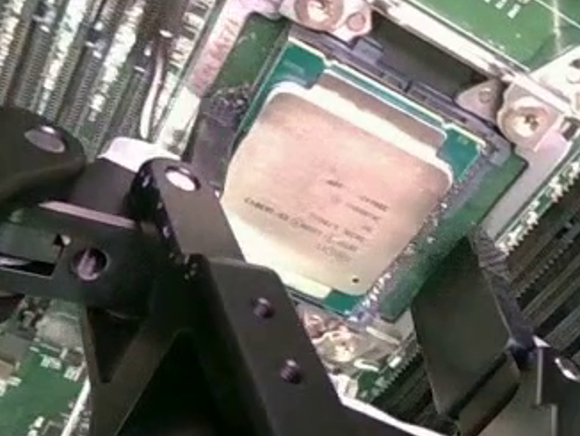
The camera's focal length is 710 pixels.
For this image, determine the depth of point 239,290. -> approx. 9.0 cm
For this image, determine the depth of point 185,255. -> approx. 9.9 cm
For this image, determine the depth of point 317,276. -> approx. 15.9 cm
